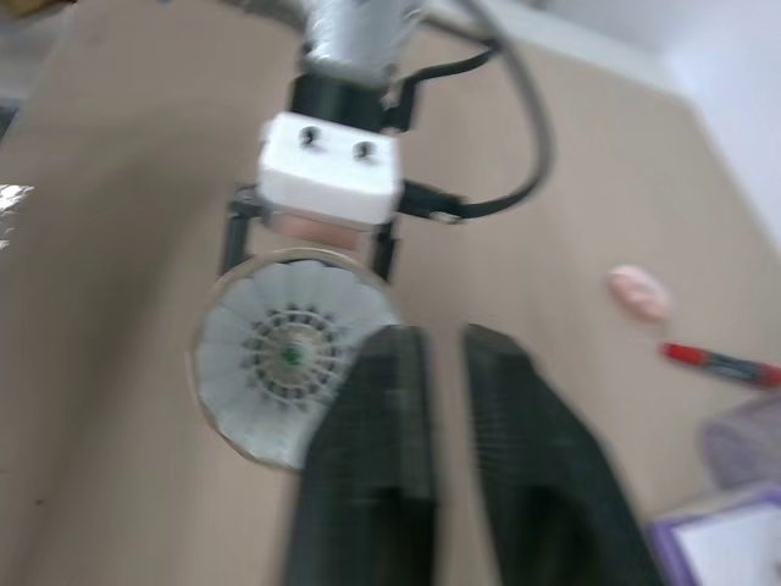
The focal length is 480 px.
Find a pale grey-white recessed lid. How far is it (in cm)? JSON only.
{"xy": [288, 320], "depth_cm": 14.7}
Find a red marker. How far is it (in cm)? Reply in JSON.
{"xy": [754, 372], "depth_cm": 40.6}
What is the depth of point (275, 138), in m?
0.154
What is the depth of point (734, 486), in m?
0.343
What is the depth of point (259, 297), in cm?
14.3
